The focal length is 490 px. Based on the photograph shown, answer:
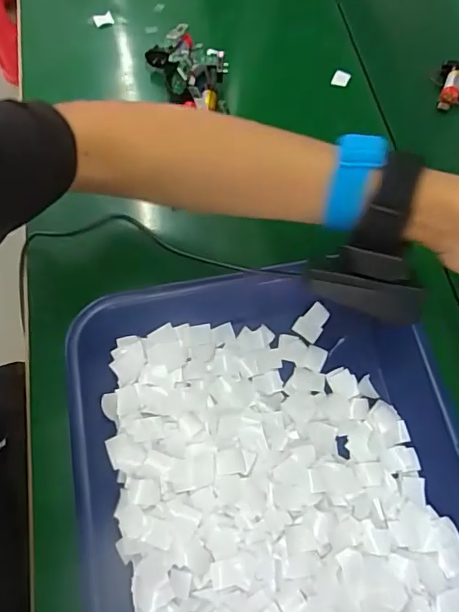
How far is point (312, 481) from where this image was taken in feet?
1.084

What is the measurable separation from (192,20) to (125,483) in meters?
0.464

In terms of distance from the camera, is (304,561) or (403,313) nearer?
(304,561)

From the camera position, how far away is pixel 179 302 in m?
0.364

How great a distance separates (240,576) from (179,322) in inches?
6.80

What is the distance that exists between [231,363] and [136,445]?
0.290 ft

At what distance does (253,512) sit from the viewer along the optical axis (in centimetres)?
32.3

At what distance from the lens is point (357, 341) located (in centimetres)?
37.5

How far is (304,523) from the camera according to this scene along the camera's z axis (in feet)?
1.049

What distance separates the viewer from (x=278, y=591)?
1.001ft

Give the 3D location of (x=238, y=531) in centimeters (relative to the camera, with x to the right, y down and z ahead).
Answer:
(0.6, 14.6, 32.0)

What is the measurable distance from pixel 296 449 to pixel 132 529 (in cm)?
11.7

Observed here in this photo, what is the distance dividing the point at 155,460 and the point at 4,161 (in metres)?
0.207

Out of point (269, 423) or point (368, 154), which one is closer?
point (368, 154)

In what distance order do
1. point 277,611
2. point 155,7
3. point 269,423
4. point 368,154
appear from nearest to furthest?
point 368,154 < point 277,611 < point 269,423 < point 155,7

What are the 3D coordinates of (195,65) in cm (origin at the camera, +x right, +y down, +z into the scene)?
(-3.2, -22.3, 44.4)

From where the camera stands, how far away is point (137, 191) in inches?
12.48

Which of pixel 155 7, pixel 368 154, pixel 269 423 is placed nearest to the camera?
pixel 368 154

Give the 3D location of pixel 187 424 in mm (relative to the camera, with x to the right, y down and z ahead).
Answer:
(-29, 82, 342)

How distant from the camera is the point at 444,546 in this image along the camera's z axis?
1.051 ft

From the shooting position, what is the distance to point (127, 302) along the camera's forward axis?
35.8 centimetres

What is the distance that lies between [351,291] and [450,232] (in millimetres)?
112

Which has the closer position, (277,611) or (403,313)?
(277,611)
